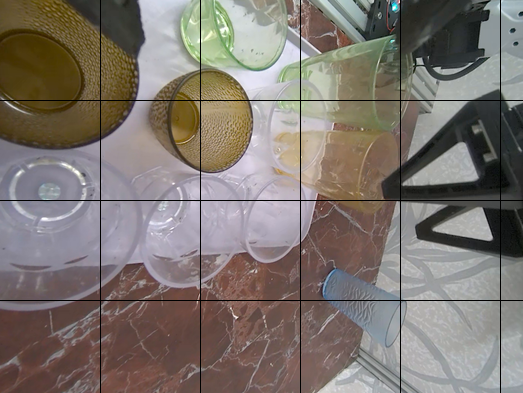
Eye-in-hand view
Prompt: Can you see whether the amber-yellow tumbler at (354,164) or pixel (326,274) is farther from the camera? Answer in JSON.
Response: {"value": "pixel (326,274)"}

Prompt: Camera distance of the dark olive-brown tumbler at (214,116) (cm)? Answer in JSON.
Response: {"value_cm": 25.2}

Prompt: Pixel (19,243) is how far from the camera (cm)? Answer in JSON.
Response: {"value_cm": 18.0}

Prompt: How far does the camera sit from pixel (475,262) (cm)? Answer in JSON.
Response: {"value_cm": 62.7}

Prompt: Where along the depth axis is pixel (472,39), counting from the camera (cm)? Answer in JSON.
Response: {"value_cm": 35.8}

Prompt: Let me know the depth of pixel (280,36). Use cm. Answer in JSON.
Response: {"value_cm": 22.1}

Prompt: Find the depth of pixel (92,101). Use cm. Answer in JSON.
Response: {"value_cm": 18.6}

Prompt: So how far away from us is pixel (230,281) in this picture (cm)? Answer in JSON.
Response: {"value_cm": 36.2}

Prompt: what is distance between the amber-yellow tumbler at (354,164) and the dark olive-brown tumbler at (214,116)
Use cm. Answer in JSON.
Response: {"value_cm": 14.6}

